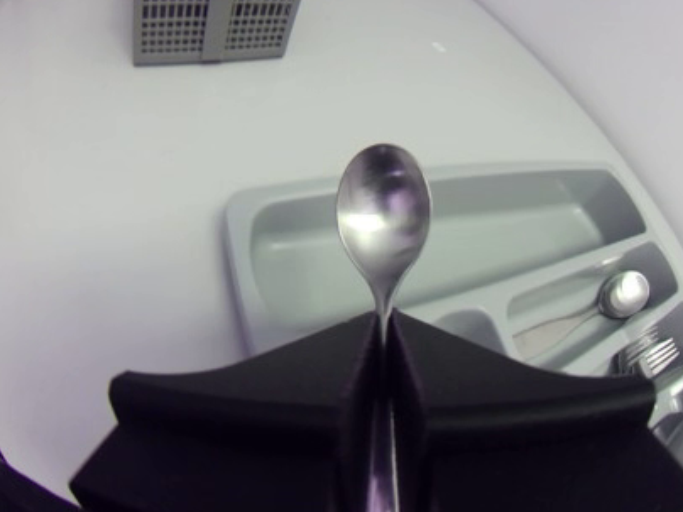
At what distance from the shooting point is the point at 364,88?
33.4 cm

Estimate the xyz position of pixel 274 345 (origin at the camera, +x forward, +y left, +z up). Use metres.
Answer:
(0.164, 0.030, -0.039)

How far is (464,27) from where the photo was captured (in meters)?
0.512

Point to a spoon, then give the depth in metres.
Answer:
(382, 220), 0.107 metres

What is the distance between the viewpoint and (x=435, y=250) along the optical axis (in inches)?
10.17

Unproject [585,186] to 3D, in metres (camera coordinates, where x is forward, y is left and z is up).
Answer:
(0.314, -0.235, 0.064)

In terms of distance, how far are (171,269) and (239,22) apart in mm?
204

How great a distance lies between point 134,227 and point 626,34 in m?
0.688

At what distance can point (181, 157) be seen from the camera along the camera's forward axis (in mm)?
237

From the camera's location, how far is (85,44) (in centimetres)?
26.1

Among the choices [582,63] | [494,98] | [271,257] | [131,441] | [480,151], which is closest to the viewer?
[131,441]

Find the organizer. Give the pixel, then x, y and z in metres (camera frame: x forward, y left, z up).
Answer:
(288, 256), at (0.224, 0.031, 0.000)

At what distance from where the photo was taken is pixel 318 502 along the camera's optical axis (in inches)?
1.42

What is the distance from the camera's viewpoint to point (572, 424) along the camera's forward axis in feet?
0.122

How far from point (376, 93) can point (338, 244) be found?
0.582ft

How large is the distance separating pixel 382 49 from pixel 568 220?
0.274 metres

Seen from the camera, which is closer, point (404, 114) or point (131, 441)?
point (131, 441)

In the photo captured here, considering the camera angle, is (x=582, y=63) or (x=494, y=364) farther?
(x=582, y=63)

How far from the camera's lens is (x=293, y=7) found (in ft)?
0.885
